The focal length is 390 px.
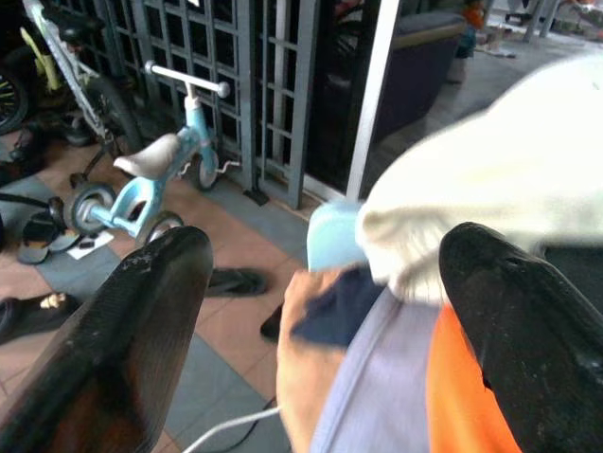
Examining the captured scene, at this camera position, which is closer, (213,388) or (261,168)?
(213,388)

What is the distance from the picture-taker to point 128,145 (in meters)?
1.258

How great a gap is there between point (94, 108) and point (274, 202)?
690 millimetres

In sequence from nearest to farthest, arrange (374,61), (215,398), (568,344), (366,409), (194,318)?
(568,344), (194,318), (366,409), (215,398), (374,61)

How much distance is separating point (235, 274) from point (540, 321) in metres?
1.078

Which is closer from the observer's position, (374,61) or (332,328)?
(332,328)

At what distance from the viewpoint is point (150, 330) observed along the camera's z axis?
6.5 cm

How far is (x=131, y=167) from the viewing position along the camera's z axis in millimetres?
1070

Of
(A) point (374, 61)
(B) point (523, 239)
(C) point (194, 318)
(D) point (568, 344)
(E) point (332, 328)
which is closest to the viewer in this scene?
(D) point (568, 344)

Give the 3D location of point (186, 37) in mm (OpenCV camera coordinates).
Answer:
(-374, -610, 1231)

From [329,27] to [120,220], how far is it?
83.5 centimetres

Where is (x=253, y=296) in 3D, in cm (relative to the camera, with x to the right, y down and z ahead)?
(-13.9, 19.9, 109.6)

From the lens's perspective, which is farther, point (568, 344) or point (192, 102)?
point (192, 102)

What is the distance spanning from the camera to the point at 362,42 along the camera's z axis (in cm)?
108.3

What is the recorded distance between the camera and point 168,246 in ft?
0.268

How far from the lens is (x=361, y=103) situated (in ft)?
3.917

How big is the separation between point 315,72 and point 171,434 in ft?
3.508

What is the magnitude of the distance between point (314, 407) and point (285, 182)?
1.165m

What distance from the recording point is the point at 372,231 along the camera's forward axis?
0.720 feet

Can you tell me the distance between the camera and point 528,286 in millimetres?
69

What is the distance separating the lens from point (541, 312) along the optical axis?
0.065 meters

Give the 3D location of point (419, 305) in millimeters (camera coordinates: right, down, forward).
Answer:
(69, 47, 225)

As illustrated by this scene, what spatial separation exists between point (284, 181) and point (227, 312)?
534mm
